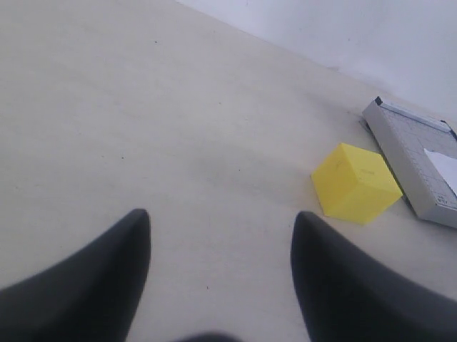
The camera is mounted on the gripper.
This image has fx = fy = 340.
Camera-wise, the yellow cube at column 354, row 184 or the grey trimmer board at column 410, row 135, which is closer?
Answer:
It's the yellow cube.
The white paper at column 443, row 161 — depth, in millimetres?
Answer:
Approximately 533 millimetres.
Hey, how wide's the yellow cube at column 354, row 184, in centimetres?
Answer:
8.5 centimetres, roughly.
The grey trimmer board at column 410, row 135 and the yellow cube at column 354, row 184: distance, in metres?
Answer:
It comes to 0.258 metres.
